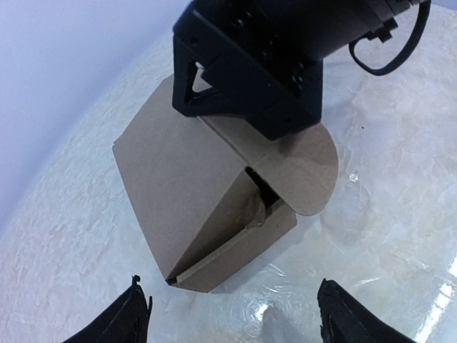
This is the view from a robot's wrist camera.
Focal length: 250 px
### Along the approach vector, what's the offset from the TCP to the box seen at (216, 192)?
Roughly 2.4 inches

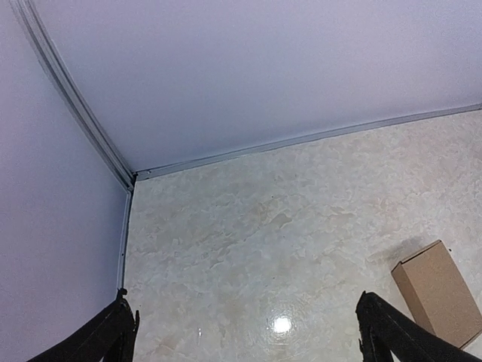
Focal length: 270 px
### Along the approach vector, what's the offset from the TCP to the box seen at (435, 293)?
Roughly 5.3 inches

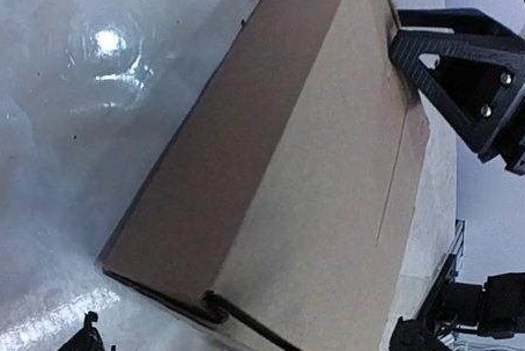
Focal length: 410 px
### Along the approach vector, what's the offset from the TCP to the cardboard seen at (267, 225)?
Roughly 1.2 inches

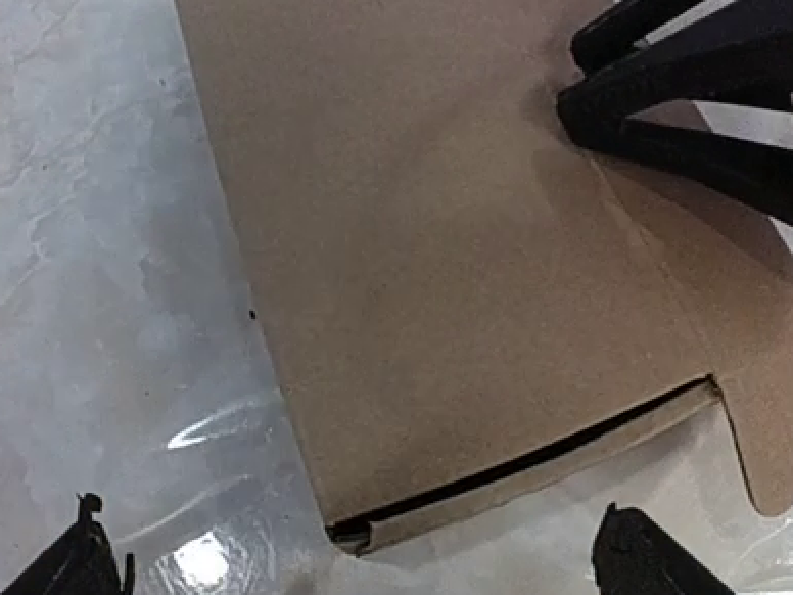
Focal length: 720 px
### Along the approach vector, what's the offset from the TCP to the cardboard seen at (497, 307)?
Roughly 2.6 inches

